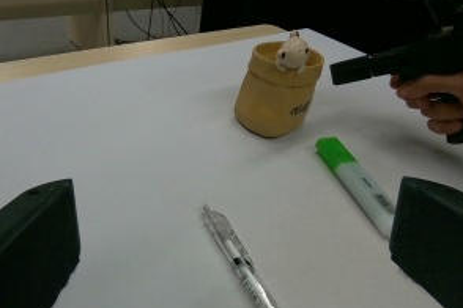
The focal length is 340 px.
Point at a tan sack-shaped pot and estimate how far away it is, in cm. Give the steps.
Position in the image: (276, 93)
Opposite edges: (244, 78), (311, 100)
Apparent size = √((311 − 244)² + (100 − 78)²) = 71 px
Real size ≈ 7.2 cm
Depth = focal length × real size / apparent size = 340 × 7.2 / 71 = 34.5 cm
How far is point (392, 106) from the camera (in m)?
0.461
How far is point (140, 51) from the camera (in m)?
0.541
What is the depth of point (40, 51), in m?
1.969
